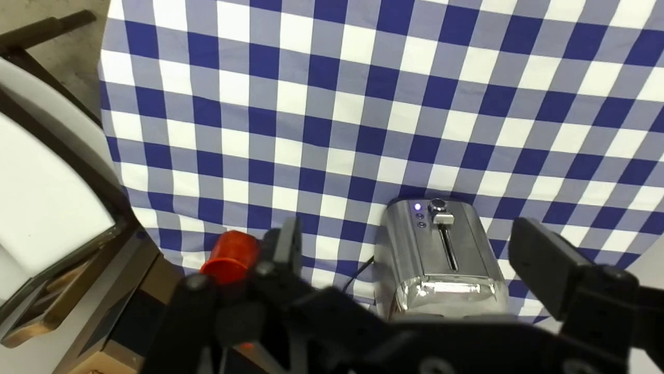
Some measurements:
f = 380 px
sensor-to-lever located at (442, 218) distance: 55.5 centimeters
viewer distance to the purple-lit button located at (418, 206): 59.0 centimeters
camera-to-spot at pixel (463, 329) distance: 9.4 centimeters
